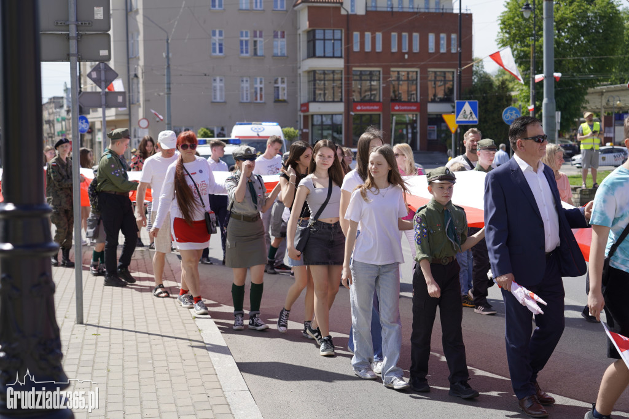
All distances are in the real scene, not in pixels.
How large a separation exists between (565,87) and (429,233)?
53622 mm

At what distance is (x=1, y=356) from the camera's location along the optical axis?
10.5ft

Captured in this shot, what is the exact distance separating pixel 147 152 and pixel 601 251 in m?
9.74

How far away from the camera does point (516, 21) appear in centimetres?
5400

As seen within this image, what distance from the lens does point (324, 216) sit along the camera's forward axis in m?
6.88

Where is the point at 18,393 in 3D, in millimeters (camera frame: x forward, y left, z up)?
(3105, 1265, -786)

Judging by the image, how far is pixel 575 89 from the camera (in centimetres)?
5541

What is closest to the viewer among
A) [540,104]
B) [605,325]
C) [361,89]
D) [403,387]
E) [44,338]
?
[44,338]

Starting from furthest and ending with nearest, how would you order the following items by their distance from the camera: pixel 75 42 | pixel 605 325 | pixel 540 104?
pixel 540 104 → pixel 75 42 → pixel 605 325

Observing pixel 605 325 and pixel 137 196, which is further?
pixel 137 196

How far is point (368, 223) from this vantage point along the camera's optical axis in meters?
5.95

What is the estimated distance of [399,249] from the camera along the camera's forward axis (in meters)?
6.02

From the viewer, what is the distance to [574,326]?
780cm

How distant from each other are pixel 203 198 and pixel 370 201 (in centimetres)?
288

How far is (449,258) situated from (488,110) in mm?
58214

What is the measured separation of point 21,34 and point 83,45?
4706mm

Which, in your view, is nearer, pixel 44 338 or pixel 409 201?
pixel 44 338

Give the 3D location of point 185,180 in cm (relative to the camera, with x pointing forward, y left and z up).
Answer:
(812, 144, 33)

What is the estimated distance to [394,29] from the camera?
206 ft

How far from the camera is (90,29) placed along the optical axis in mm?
7613

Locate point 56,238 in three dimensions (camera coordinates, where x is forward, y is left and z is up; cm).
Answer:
(1146, 406, -45)

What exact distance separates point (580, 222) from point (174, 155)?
6022 mm
